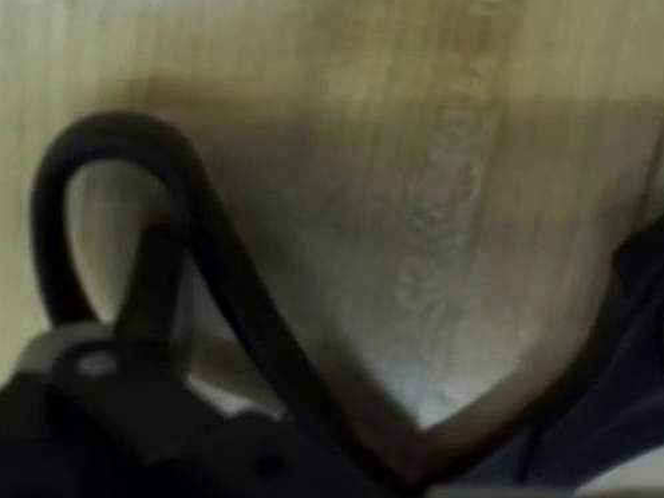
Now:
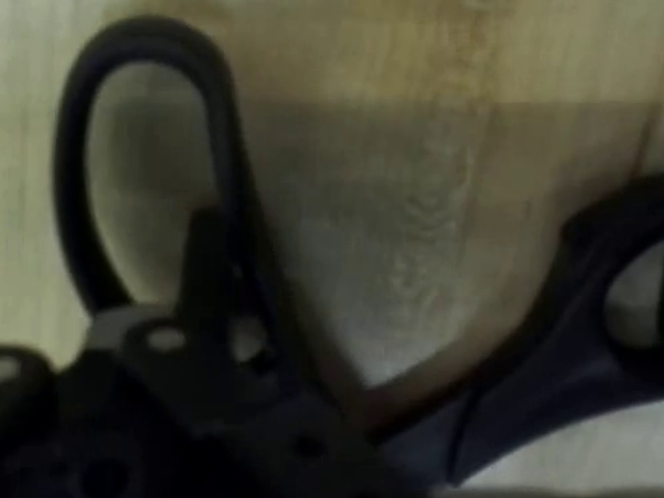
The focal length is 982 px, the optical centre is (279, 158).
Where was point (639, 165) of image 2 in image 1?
[655, 172]
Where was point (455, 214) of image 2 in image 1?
[462, 226]
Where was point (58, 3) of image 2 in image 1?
[53, 11]
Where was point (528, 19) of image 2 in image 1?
[535, 25]
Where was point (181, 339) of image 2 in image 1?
on the gripper
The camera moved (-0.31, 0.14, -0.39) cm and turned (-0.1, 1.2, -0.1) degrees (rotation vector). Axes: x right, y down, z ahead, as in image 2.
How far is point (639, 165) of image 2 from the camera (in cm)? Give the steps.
Match in image 1: (655, 172)
Lens distortion: small
With the camera's turn undone = (655, 172) rotated by (0.1, -1.2, 0.1) degrees = (632, 171)
Shift in x = 632 - 639 = -7 px, too small to triangulate
Depth by eye ~ 15.6 cm
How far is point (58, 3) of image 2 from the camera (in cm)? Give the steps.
Match in image 1: (53, 11)
Lens distortion: small
With the camera's turn undone = (53, 11) rotated by (0.1, -1.2, 0.1) degrees = (31, 8)
Shift in x = 31 - 58 = -27 px
Pixels from centre = 31 - 279 = -248 px
Depth = (focal length * move right - pixels from centre * move ahead) / shift = (982 * (-0.31) - (-248) * (-0.39)) / (-27) = (-304.42 - 96.72) / (-27) = -401.14 / (-27) = 14.9 cm
